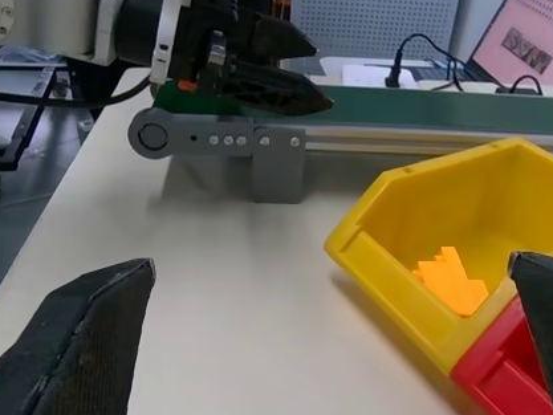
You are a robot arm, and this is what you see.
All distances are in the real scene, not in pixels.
Between the point at (143, 173) and the point at (533, 179), how far is it? approx 31.5 cm
The point at (273, 131) — depth? Maybe 39.6 cm.
Can you tell me whether the point at (533, 179) or the point at (113, 283) is closer to the camera? Should be the point at (113, 283).
So how far away from us is the point at (143, 173) in this picture? The depth is 46.2 cm.
